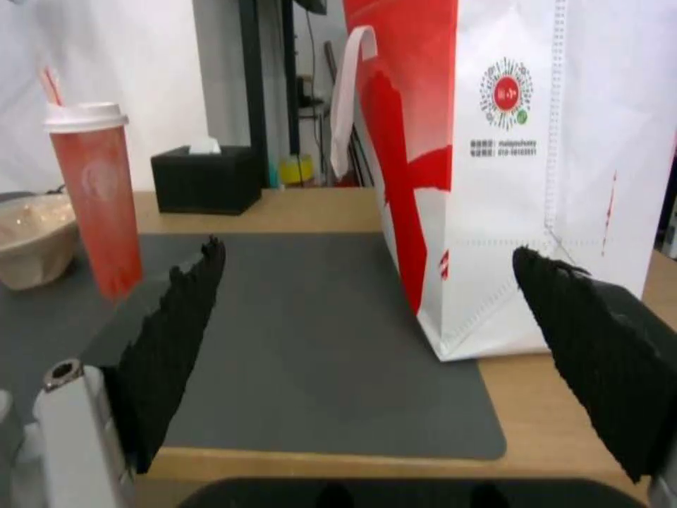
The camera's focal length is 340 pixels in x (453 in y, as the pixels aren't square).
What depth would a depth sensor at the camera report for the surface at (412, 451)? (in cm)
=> 29.1
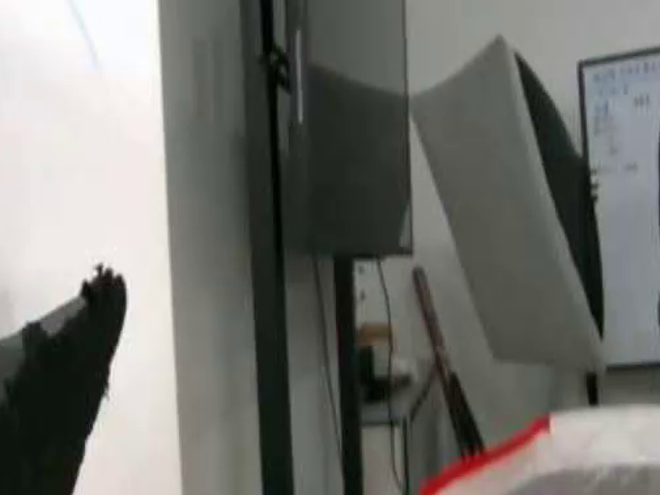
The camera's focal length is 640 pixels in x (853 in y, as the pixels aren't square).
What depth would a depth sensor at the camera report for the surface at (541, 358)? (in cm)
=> 201.5
